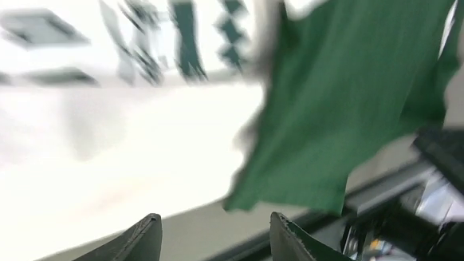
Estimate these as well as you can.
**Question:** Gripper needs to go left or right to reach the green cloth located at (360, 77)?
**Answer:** Right.

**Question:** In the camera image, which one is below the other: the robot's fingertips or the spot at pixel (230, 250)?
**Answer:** The spot at pixel (230, 250).

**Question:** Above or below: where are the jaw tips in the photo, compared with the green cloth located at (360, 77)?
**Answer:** Below.

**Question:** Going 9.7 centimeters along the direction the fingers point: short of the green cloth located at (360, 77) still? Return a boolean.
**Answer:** True

